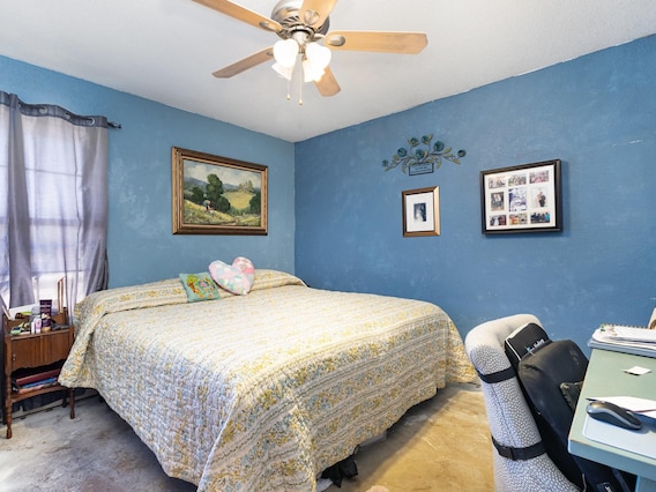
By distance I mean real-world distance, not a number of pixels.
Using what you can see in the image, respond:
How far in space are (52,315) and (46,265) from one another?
38cm

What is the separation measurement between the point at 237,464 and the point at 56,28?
262 cm

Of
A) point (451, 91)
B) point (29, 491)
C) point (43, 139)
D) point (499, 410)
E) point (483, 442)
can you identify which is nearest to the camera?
point (499, 410)

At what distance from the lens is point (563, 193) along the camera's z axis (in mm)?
2519

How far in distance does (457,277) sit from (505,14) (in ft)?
6.31

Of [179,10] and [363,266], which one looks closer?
[179,10]

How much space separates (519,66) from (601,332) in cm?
204

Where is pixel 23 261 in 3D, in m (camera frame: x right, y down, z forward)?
(-2.15, 0.11, 2.36)

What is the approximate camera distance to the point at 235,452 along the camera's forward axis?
1.19m

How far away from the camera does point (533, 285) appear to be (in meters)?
2.65

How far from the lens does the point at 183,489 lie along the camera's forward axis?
5.28 ft

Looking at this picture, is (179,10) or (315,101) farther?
(315,101)

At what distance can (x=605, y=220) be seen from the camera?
2.36 meters

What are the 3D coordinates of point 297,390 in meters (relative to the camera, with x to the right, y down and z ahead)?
(-0.13, 0.61, 1.43)

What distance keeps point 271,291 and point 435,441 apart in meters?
1.87

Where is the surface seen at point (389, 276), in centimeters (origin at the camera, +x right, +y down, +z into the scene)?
(62, 31, 348)

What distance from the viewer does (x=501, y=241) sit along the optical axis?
2800 mm

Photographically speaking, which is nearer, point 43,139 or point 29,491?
point 29,491

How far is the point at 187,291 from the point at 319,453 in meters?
1.76

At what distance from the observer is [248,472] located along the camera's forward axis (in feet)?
3.96

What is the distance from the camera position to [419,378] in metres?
2.20

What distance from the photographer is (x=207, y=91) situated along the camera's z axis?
2910mm

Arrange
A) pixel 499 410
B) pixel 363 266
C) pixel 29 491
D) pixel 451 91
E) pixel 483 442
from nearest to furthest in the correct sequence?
pixel 499 410
pixel 29 491
pixel 483 442
pixel 451 91
pixel 363 266
